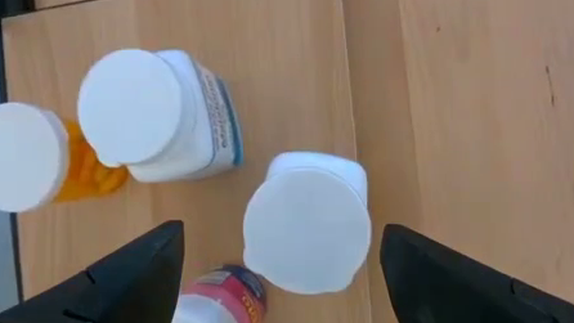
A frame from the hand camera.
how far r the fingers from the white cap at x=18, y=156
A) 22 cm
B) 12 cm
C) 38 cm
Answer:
B
